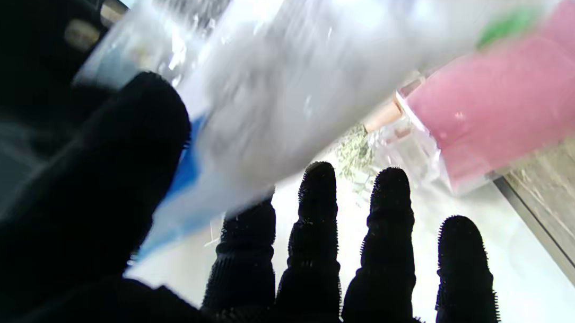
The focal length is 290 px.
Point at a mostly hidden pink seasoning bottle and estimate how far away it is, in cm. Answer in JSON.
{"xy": [510, 96], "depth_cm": 15.1}
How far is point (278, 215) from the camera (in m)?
0.760
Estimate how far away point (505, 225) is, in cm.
48.7
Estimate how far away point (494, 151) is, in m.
0.162
